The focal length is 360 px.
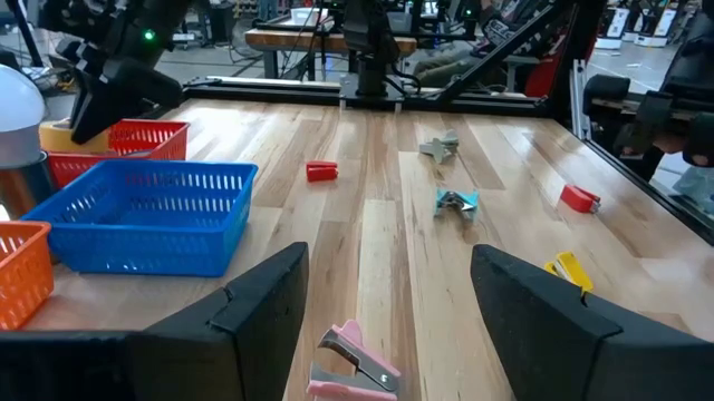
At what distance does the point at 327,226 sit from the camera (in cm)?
37.9

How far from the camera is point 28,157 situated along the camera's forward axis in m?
0.292

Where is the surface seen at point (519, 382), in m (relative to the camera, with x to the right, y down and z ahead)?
(0.037, 0.041, 0.082)

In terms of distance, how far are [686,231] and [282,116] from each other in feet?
1.990

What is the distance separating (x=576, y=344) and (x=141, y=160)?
394mm

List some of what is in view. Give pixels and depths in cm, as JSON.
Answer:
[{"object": "pink stapler", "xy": [354, 359], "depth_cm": 23.1}]

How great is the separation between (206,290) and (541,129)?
2.063ft

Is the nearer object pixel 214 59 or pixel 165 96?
pixel 165 96

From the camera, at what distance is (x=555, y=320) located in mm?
69

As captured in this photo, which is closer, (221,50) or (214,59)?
(214,59)

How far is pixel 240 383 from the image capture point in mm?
60

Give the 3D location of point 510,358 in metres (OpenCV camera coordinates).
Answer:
(0.036, 0.037, 0.085)

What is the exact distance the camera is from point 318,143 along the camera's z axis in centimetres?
56.6

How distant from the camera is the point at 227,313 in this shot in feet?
0.211

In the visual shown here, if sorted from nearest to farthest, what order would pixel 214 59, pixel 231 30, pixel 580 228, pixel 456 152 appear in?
pixel 580 228 < pixel 456 152 < pixel 214 59 < pixel 231 30

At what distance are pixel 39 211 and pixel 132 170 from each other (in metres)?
0.092

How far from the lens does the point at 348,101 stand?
2.363 feet

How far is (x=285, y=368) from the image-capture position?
0.279 feet
